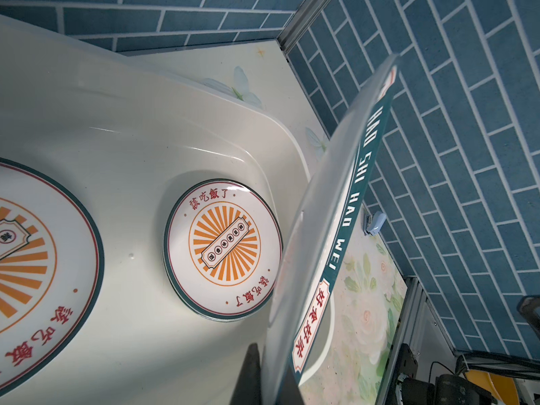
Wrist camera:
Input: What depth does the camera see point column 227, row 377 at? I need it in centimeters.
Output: It's 28.1cm away.
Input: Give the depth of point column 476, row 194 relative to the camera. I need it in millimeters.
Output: About 526mm from the camera.
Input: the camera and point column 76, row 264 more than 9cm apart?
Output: yep
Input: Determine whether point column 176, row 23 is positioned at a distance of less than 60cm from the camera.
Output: yep
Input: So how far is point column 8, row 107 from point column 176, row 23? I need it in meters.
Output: Straight line: 0.247m.
